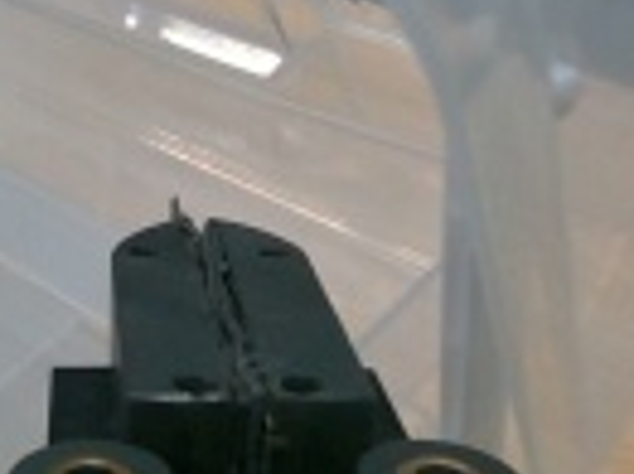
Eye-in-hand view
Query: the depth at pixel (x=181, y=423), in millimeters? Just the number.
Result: 80
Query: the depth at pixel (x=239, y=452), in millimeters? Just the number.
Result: 82
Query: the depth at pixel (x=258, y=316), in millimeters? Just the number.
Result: 96
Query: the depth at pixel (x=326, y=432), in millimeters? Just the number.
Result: 83
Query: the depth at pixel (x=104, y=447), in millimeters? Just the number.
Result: 74
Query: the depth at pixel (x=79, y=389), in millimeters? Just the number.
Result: 91
